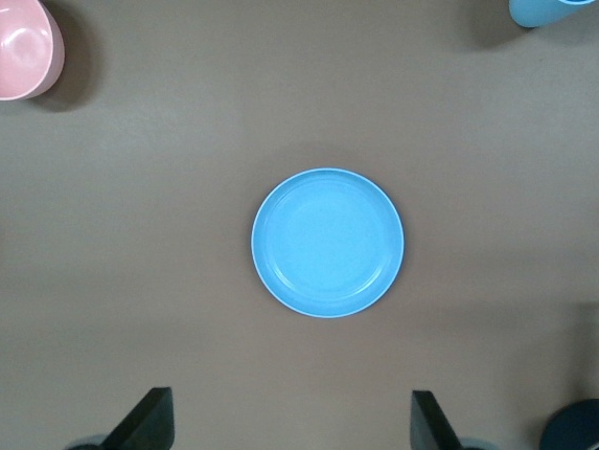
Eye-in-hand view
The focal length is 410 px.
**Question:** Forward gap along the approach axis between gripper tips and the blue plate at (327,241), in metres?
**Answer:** 0.384 metres

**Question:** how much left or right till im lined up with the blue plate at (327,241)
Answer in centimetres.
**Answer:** right by 2.1 centimetres

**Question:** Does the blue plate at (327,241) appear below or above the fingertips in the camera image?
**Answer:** above

